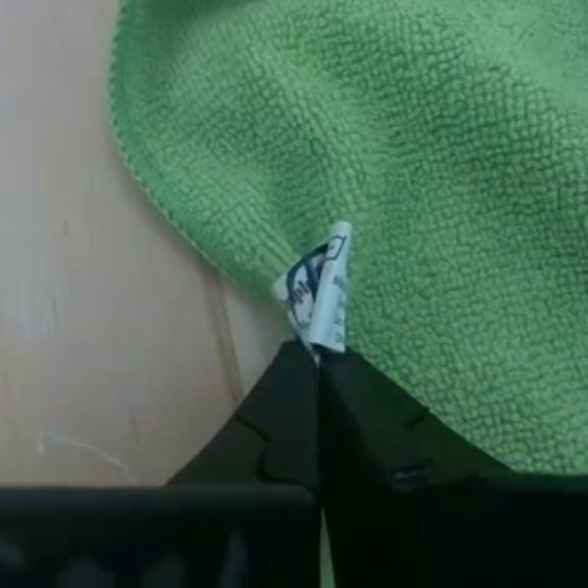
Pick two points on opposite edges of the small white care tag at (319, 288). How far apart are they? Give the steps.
Actual size ≈ 1.4 cm
Opposite edges: (273, 286), (346, 290)
Apparent size = √((346 − 273)² + (290 − 286)²) = 73 px
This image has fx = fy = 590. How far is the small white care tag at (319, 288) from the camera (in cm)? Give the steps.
Depth = focal length × actual size / apparent size = 590 × 1.4 / 73 = 11.3 cm
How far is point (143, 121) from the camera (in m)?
0.120
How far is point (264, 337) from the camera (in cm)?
11.2
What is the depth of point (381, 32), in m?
0.113
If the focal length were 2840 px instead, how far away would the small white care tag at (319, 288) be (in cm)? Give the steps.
Depth = focal length × actual size / apparent size = 2840 × 1.4 / 73 = 54.5 cm
